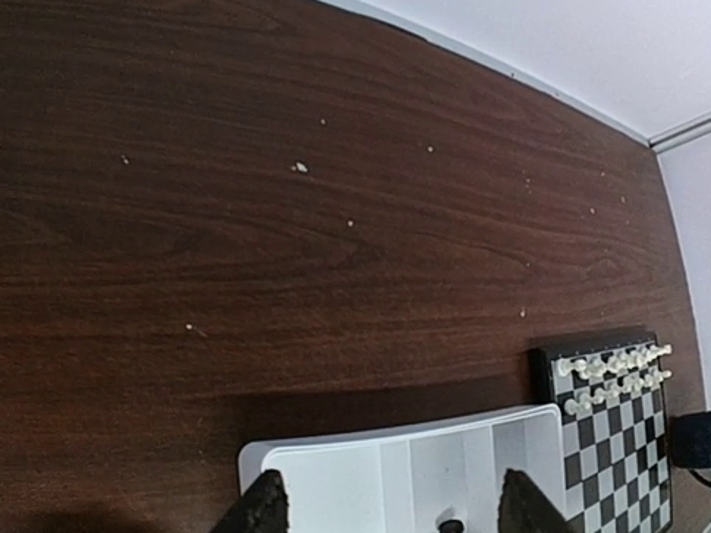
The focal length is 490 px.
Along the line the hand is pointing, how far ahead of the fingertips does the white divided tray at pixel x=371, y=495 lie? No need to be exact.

About 0.15 m.

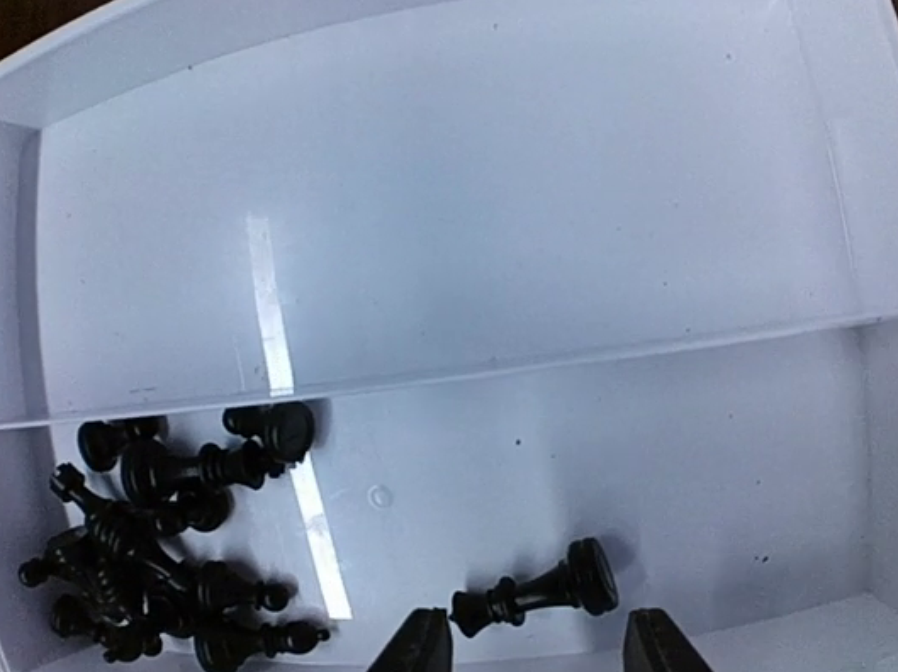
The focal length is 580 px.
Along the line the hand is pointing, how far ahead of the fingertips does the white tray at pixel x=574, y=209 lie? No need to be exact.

About 0.07 m.

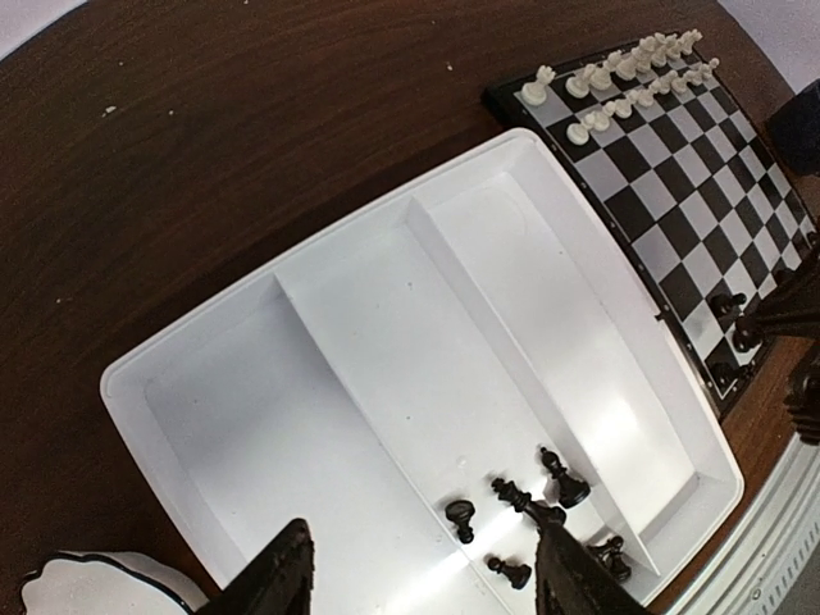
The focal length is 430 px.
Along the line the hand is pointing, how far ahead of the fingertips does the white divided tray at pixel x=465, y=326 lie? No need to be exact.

About 0.15 m.

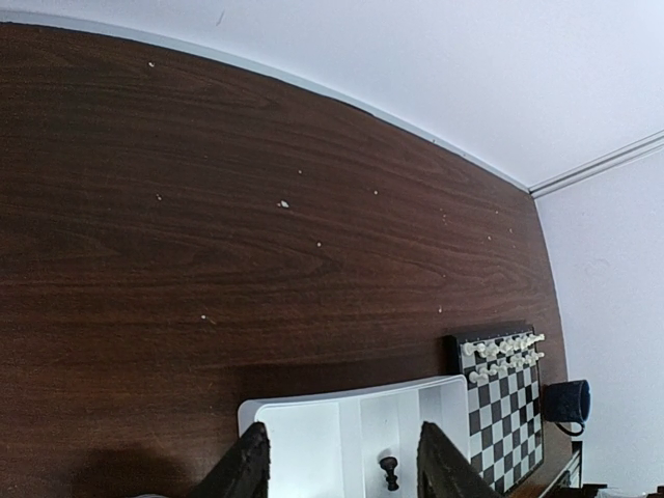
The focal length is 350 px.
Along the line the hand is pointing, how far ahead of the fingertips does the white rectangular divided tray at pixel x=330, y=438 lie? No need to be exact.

About 0.14 m.

